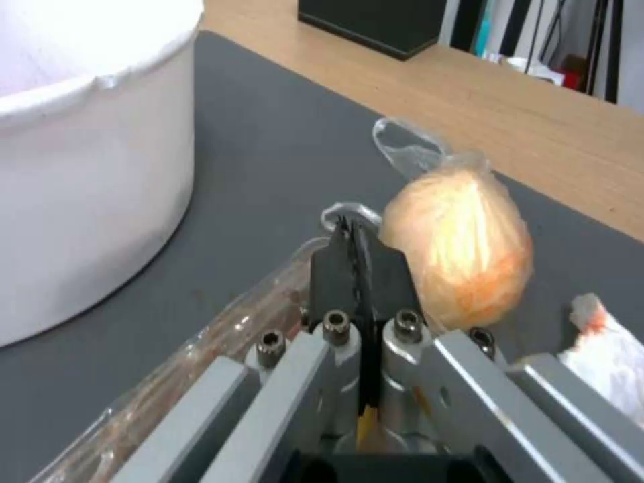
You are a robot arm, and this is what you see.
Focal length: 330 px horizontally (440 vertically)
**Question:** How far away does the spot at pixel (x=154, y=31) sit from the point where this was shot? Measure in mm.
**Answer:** 248 mm

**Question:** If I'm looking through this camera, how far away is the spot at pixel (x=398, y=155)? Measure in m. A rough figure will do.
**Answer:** 0.28 m

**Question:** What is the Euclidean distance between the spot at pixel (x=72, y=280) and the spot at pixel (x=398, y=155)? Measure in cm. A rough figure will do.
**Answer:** 23 cm

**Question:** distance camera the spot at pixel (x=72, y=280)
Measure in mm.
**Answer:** 154 mm

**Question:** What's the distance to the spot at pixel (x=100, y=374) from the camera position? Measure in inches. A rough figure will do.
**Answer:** 6 in

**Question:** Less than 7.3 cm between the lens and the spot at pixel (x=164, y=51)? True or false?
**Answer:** false

